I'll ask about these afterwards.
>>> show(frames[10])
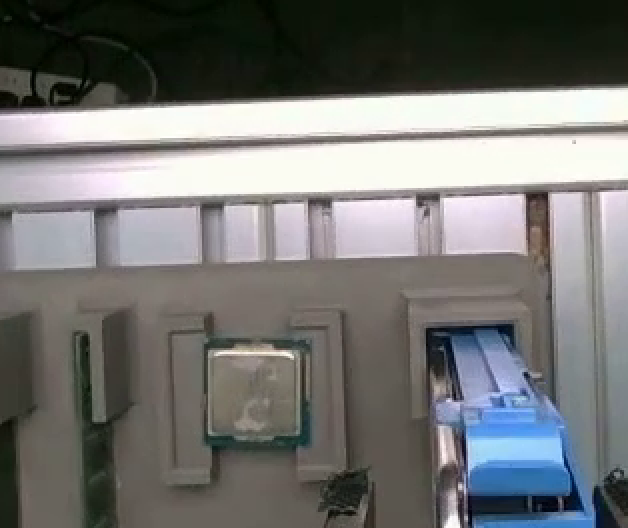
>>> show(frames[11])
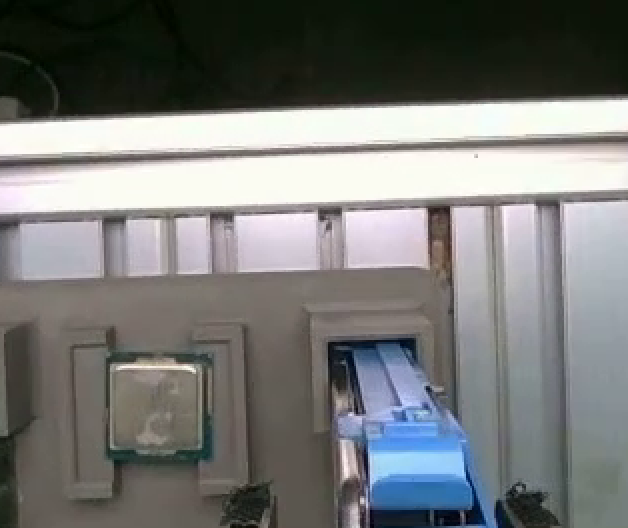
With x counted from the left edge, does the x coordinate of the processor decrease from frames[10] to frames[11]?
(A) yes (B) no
A

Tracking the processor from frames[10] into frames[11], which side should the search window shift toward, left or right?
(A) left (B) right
A

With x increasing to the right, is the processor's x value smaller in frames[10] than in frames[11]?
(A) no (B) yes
A

